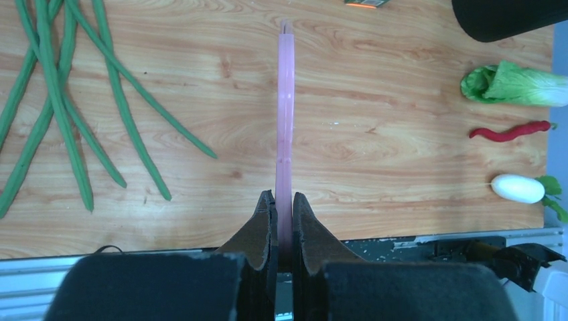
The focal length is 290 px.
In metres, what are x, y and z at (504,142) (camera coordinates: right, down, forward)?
(0.494, -0.047, 0.658)

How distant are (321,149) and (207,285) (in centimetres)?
48.7

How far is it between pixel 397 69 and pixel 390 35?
0.066m

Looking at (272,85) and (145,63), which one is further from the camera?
(272,85)

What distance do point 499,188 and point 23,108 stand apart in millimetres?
855

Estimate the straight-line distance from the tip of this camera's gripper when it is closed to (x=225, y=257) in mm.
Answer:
116

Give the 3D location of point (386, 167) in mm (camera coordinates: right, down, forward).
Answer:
(188, 8, 557)

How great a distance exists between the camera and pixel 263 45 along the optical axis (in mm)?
474

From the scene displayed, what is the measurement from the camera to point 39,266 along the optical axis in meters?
0.384

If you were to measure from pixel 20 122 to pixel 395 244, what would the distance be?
0.628 metres

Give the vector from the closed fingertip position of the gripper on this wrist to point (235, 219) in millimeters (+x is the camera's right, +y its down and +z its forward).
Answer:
(-85, 73, 317)

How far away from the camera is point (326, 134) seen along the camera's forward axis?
51.4 cm

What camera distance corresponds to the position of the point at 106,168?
0.399 m

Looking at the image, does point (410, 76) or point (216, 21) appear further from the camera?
point (410, 76)

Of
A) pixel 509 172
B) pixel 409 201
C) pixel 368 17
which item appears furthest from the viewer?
pixel 509 172

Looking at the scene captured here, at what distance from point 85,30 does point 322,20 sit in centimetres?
36.0

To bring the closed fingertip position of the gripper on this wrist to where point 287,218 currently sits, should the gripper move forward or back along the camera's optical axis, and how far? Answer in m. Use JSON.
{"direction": "back", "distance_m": 0.042}

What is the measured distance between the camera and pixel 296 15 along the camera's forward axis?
490 millimetres

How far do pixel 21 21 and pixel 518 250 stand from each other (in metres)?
0.831

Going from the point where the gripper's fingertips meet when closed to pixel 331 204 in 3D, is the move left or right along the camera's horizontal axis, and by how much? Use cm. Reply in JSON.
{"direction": "right", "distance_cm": 7.8}

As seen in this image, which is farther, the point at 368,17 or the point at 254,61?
the point at 368,17

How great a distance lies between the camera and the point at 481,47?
62.8 centimetres

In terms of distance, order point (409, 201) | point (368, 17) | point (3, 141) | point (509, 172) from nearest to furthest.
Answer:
point (3, 141) < point (368, 17) < point (409, 201) < point (509, 172)

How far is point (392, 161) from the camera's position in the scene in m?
0.560

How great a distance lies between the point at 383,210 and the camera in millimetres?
557

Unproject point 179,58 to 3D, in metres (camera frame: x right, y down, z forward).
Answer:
(-0.164, -0.158, 0.433)

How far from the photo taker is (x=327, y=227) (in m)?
0.520
